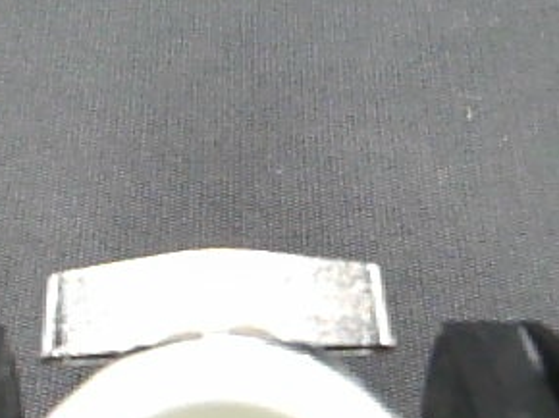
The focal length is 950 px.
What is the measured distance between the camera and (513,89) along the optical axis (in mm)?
373

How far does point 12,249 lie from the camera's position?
0.33 meters

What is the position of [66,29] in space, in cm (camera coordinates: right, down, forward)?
(-8.9, -7.5, 39.0)

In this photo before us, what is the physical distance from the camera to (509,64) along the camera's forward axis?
0.38 m

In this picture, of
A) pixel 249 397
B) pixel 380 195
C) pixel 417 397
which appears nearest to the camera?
pixel 249 397

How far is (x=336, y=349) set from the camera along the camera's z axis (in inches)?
4.51

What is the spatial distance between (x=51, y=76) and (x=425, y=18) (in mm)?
155

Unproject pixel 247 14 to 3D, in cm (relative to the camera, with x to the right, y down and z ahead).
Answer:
(-1.3, -8.1, 39.2)

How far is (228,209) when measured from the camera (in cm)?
33.9

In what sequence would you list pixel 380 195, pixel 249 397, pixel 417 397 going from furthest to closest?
1. pixel 380 195
2. pixel 417 397
3. pixel 249 397

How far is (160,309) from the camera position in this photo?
112mm

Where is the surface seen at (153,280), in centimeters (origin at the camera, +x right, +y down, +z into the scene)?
(-1.5, 0.9, 11.4)

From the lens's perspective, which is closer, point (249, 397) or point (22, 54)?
point (249, 397)

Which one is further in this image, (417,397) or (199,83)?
(199,83)

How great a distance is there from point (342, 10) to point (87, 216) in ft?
0.46

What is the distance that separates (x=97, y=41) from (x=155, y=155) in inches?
2.64

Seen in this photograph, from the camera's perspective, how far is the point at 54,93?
371 millimetres

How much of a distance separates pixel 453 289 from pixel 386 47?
111 millimetres

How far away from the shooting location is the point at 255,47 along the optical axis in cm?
38.2

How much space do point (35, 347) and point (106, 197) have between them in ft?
0.22

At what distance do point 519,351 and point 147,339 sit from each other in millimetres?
40

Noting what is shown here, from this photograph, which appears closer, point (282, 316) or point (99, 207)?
point (282, 316)

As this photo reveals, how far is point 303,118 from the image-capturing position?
367 mm
